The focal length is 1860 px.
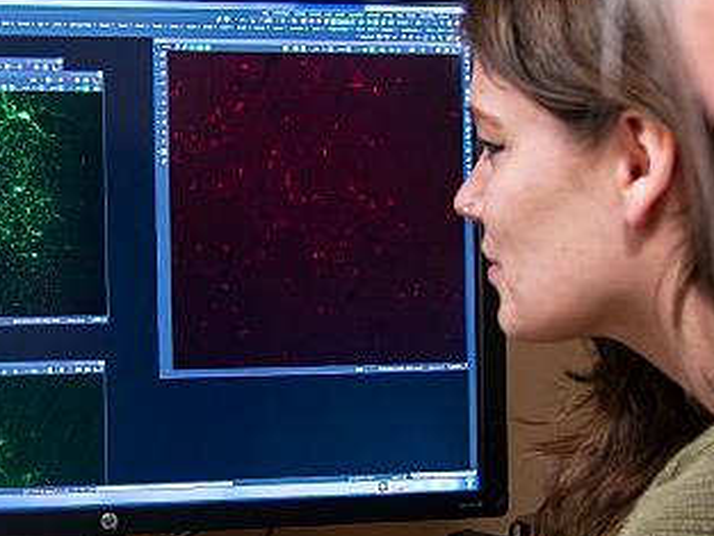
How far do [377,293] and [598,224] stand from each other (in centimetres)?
33

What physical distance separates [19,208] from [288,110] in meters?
0.24

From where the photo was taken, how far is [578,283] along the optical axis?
132cm

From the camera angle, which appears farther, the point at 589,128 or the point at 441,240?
the point at 441,240

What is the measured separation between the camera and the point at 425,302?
162 centimetres

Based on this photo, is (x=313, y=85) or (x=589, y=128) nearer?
(x=589, y=128)

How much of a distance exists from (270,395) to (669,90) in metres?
0.48

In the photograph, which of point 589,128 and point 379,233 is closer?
point 589,128

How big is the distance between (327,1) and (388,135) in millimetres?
128

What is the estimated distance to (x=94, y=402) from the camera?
58.8 inches

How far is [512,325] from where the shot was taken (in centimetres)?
139

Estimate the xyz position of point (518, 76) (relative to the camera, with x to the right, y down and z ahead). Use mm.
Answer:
(109, -133, 1337)

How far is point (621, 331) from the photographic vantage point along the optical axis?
4.44ft

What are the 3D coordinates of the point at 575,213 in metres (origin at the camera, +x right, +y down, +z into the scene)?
(0.14, -0.04, 1.32)

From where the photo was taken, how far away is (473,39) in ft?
4.56

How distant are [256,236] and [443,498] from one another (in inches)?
11.3

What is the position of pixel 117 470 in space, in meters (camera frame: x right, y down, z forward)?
(-0.19, 0.17, 1.51)

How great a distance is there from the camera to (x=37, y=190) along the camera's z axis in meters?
1.45

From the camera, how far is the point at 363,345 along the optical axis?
5.24 ft

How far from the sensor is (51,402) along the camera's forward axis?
1.48 m

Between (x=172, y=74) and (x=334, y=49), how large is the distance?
0.47 ft
